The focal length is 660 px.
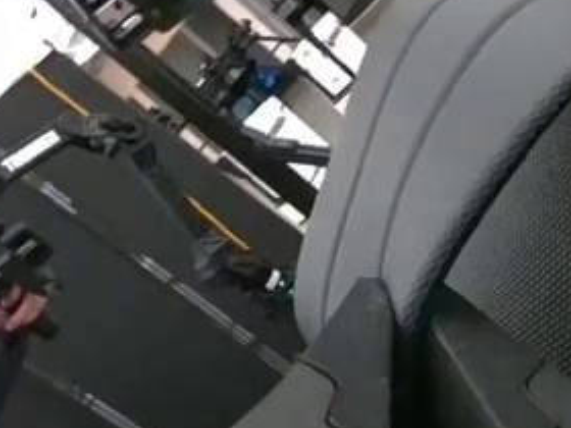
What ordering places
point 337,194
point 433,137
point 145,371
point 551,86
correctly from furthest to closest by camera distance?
point 145,371, point 337,194, point 433,137, point 551,86

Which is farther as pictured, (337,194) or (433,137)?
(337,194)

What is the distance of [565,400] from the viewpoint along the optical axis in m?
0.063

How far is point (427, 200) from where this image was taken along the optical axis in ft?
0.326

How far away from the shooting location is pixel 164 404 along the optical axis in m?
2.524

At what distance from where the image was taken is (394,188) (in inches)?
4.37

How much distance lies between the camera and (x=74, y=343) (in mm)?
2450

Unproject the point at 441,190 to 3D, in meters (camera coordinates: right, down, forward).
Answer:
(0.023, -0.004, 0.097)

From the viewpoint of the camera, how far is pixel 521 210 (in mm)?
144

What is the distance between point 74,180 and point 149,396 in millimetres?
873

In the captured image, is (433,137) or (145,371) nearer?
(433,137)

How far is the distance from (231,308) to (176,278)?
10.25 inches

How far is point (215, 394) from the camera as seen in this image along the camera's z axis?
261.6cm

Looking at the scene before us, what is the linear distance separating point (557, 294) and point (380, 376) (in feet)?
0.268

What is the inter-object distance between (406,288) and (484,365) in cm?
2.4

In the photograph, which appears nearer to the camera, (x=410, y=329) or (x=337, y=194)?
(x=410, y=329)

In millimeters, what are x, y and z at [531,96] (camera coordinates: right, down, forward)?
(34, -16, 88)

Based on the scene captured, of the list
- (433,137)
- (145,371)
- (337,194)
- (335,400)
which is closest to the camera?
(335,400)

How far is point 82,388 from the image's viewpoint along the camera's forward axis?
7.964 ft

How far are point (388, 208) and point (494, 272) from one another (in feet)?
0.158

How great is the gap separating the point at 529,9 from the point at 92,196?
8.643ft

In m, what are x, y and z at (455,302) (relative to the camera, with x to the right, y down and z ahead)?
(0.024, 0.012, 0.091)

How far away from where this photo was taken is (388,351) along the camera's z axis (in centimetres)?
7.7
